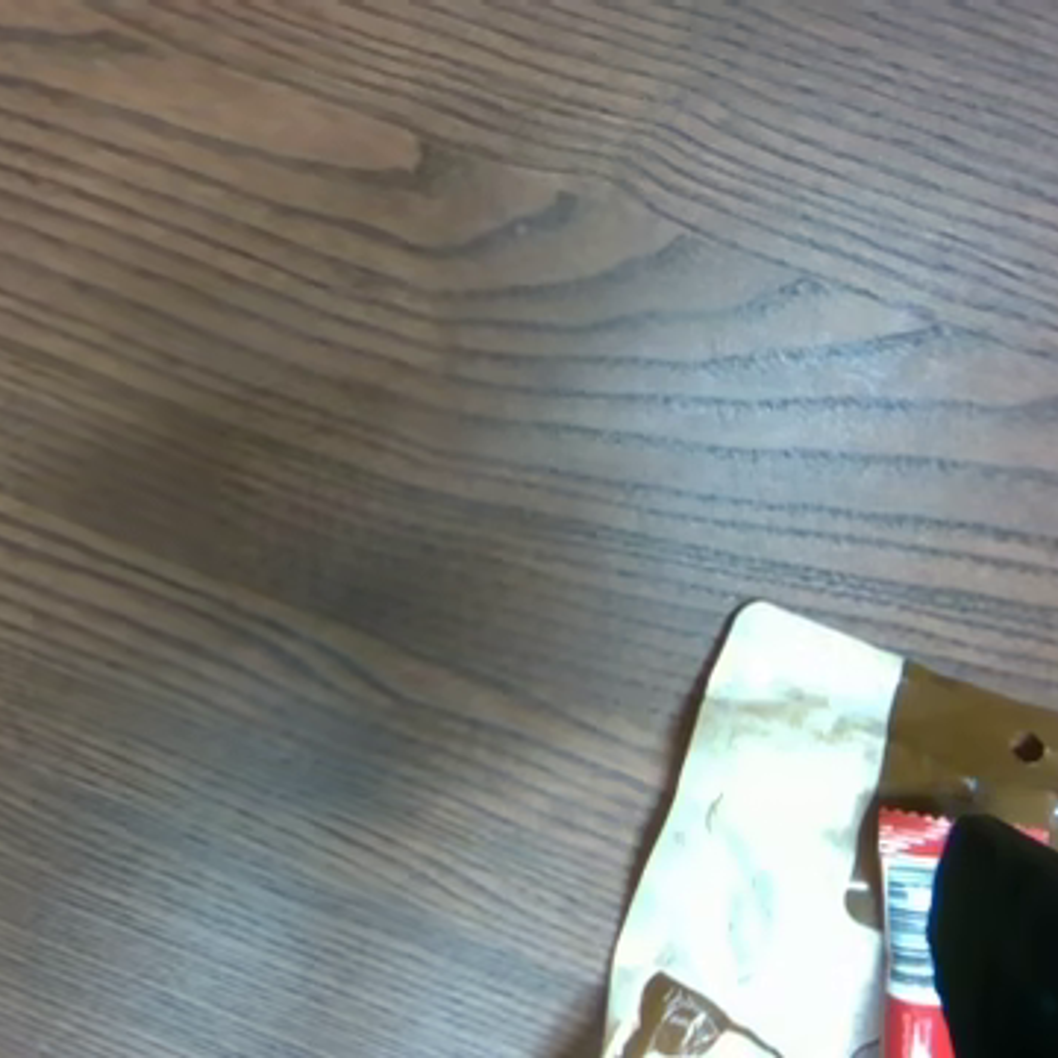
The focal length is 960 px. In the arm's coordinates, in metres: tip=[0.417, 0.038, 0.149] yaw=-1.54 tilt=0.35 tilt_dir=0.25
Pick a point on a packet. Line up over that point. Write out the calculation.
Packet: pixel (841, 733)
Spot straight below the gripper: (458, 594)
Gap right in the picture ≈ 0.098 m
Gap up in the picture ≈ -0.032 m
Picture right, in the arm's axes = (cos(yaw), sin(yaw)) = (cos(-1.54), sin(-1.54)) = (0.031, -1.000)
Picture up, in the arm's axes = (-sin(yaw), cos(yaw)) = (1.000, 0.031)
Move = gap right × picture right + gap up × picture up = 0.098 × (0.031, -1.000) + (-0.032) × (1.000, 0.031) = (-0.029, -0.099) m
New position = tip + move = (0.417, 0.038) + (-0.029, -0.099) = (0.388, -0.061) m
Length of the move = √((-0.029)² + (-0.099)²) = 0.103 m
Lined up before the move (within 0.02 m)? 0.103 ≥ 0.02, so no
